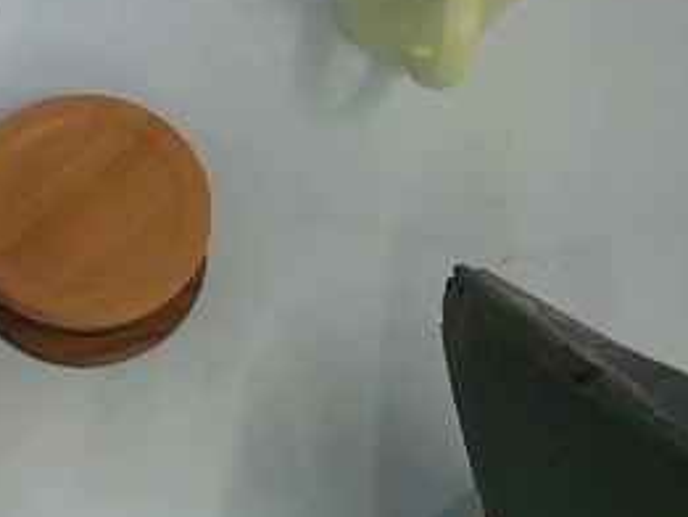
1. For the log: distance between pixel (283, 383) and pixel (549, 67)?
A. 0.11 m
B. 0.32 m
C. 0.19 m
C
2. Out of pixel (549, 67) and pixel (217, 294), which is closer in?
A. pixel (217, 294)
B. pixel (549, 67)
A
3. Say the depth of pixel (668, 209).
A. 0.44 m
B. 0.23 m
C. 0.87 m
D. 1.72 m
A
4. I need to know which of pixel (446, 465) and pixel (626, 378) is farther from the camera.
A. pixel (446, 465)
B. pixel (626, 378)
A
5. Along the viewing direction, how far away is pixel (317, 183)?
A. 0.60 m
B. 0.41 m
B
